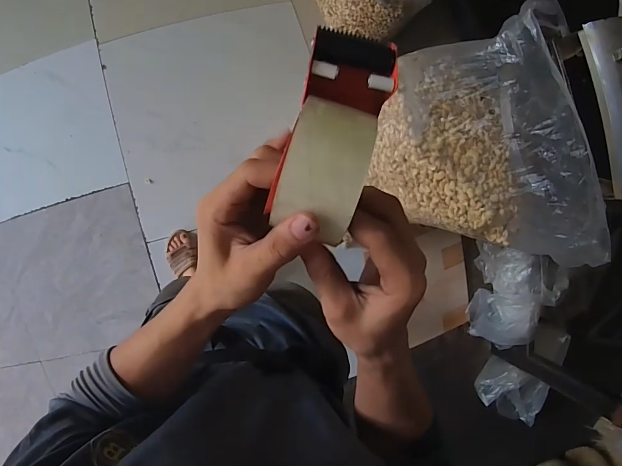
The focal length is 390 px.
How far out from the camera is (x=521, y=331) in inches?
66.28

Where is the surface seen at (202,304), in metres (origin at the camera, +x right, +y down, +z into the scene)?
(-0.082, 0.055, 0.288)

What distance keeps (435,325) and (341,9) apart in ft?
4.95

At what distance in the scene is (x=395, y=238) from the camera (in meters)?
0.25

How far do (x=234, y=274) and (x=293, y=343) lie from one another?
11.95 inches

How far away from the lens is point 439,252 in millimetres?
1835

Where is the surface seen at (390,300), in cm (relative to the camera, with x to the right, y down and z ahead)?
(5.5, 4.5, 26.0)

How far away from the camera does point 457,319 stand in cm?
189.3

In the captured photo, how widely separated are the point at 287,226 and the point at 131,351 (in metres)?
0.20

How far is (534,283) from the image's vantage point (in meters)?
1.60

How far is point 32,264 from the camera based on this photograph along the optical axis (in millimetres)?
1288

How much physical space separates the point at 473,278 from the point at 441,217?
1293 mm

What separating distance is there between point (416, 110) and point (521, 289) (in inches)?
50.74

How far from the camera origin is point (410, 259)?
0.26 metres

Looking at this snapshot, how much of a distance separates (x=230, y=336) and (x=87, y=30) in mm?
1493

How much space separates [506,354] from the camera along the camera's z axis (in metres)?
1.82

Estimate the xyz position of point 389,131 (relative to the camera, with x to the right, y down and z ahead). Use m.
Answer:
(0.166, -0.203, 0.776)

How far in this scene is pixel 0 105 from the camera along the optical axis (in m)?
1.21
